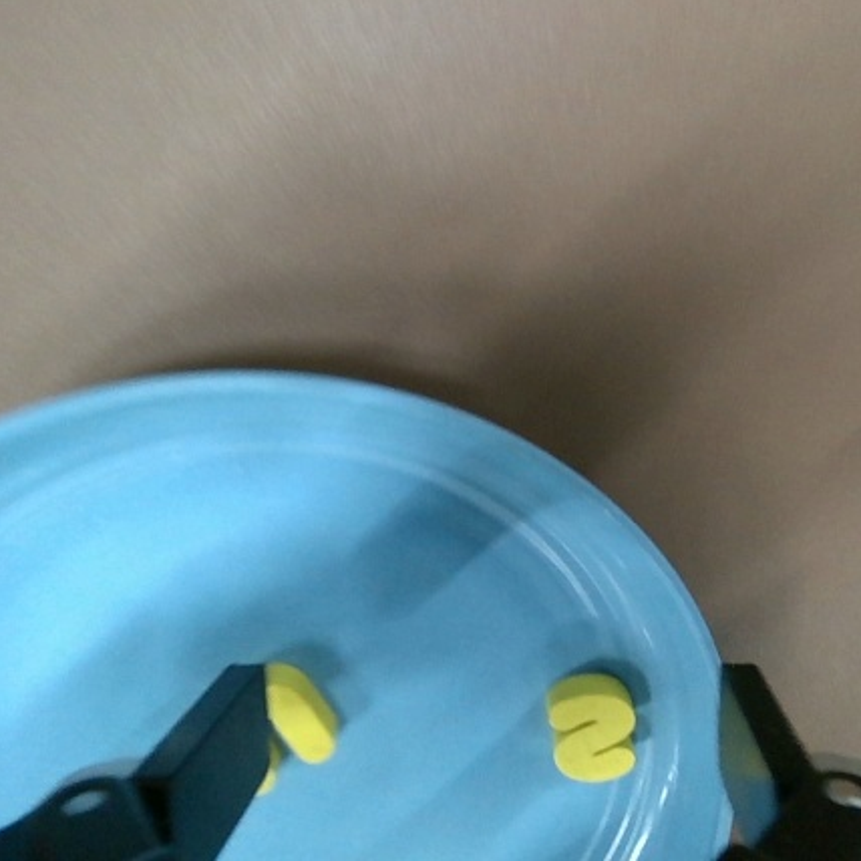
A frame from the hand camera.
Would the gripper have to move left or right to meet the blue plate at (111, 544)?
Left
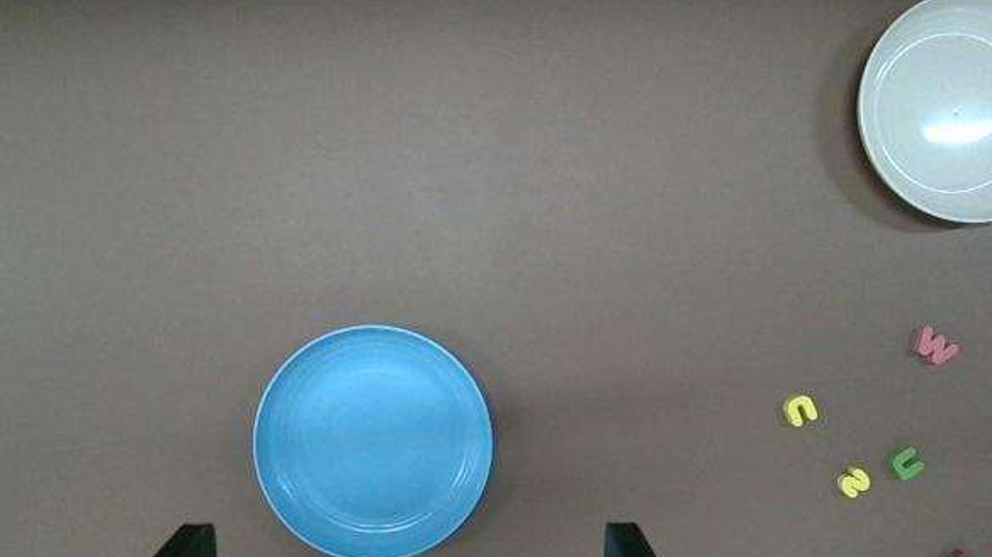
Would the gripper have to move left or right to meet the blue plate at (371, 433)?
Left
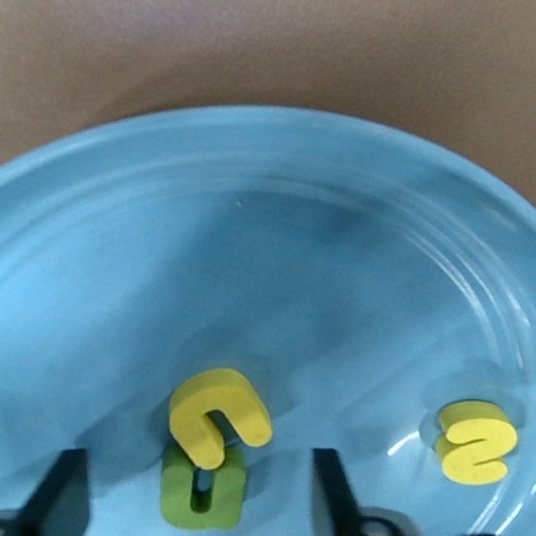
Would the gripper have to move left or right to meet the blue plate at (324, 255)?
Right
